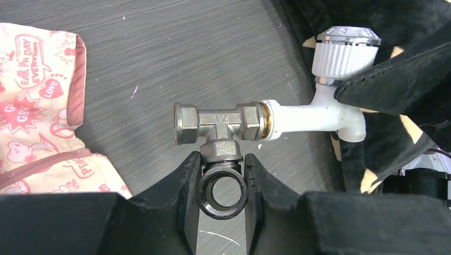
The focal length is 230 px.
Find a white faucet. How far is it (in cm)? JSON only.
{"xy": [347, 49], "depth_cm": 14.0}
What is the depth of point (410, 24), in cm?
37.4
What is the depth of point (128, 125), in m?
0.350
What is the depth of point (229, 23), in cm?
44.8
